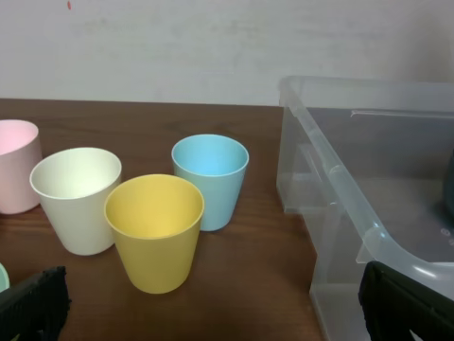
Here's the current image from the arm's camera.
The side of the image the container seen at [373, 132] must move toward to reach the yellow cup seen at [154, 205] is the left.
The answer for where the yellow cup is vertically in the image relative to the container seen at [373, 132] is down.
